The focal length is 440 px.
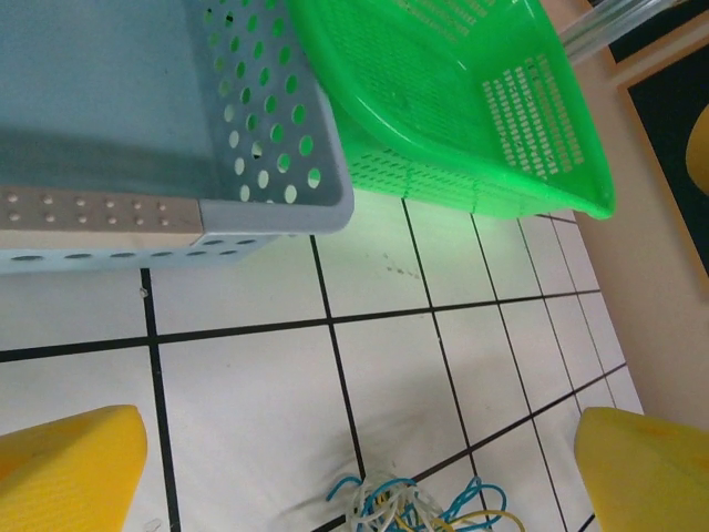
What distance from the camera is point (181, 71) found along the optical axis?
0.768ft

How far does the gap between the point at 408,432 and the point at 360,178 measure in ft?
0.521

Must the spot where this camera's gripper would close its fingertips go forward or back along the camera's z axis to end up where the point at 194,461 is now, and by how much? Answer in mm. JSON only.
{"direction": "forward", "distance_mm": 87}

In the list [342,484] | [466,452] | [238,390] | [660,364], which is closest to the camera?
[238,390]

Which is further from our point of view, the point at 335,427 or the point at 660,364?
the point at 660,364

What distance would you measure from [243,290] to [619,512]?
0.179 meters

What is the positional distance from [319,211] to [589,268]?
55.7 centimetres

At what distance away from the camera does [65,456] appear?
0.230ft

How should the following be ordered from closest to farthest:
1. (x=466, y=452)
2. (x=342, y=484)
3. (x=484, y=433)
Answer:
(x=342, y=484) < (x=466, y=452) < (x=484, y=433)

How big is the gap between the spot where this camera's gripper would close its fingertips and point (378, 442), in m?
0.169

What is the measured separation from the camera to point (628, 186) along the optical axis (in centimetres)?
63.5

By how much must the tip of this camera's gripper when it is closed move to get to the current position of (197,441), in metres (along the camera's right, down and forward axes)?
(-0.067, 0.039, 0.090)

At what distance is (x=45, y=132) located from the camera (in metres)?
0.179

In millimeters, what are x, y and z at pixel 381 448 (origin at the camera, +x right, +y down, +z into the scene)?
(17, 102, 249)

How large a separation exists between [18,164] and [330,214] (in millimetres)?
125

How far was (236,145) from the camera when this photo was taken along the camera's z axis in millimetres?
216

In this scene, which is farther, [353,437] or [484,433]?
[484,433]

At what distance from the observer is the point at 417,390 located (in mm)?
285

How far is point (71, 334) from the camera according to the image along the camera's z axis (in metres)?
0.165

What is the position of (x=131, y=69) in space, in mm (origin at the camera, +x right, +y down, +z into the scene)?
(-109, -99, 215)

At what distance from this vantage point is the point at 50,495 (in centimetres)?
6.7

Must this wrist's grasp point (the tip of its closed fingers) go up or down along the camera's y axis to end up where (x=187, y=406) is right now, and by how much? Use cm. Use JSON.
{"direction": "down", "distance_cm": 2.4}

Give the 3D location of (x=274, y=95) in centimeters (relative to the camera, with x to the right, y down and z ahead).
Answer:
(-3.5, -7.7, 19.6)

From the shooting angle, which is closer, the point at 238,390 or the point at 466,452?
the point at 238,390

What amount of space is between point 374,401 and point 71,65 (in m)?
0.228

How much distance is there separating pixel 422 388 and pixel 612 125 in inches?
22.75

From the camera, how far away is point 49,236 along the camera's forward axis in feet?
0.320
